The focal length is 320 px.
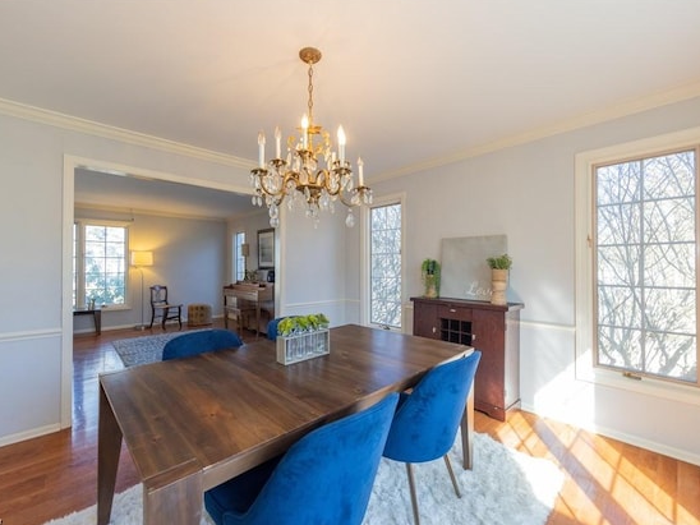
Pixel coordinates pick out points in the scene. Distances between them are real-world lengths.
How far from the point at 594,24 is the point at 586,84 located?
64 cm

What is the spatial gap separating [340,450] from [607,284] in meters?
2.62

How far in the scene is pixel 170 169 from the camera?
304cm

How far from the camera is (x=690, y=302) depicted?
2.26 m

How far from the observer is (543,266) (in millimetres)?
2851

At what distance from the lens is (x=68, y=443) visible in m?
2.29

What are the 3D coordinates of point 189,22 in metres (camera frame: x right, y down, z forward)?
(-0.79, -1.18, 1.56)

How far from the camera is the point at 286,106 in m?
2.36

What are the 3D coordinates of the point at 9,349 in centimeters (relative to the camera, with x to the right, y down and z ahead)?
(-255, 65, 229)

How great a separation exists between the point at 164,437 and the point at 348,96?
7.25ft

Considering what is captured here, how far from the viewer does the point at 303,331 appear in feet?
5.90

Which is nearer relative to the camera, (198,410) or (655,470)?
(198,410)

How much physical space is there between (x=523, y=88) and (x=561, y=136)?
2.70ft

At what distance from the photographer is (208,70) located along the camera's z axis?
6.36 feet

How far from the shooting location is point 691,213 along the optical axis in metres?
2.26

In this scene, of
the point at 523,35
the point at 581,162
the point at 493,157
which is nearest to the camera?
the point at 523,35

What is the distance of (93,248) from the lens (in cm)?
593

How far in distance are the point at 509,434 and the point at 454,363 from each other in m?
1.49

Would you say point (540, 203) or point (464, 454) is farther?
point (540, 203)

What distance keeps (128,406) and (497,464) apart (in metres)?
2.16

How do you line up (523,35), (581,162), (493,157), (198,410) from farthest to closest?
(493,157) → (581,162) → (523,35) → (198,410)

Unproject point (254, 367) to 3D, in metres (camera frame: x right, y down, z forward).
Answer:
(-0.50, 0.55, 1.66)
